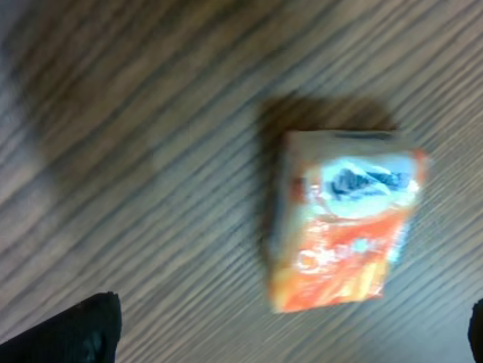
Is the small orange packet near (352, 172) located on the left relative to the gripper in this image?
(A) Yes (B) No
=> (B) No
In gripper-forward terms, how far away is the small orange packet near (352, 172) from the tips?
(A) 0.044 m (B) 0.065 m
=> (A) 0.044 m
